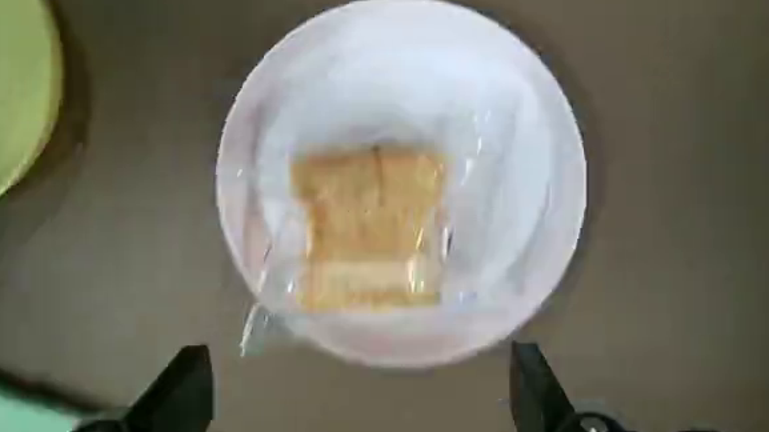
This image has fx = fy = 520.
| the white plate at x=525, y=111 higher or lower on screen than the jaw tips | Higher. |
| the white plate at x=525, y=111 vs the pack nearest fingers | The pack. |
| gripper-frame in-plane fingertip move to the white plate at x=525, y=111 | 7.6 cm to the right; 7.0 cm up. |
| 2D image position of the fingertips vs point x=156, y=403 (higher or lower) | Higher. |
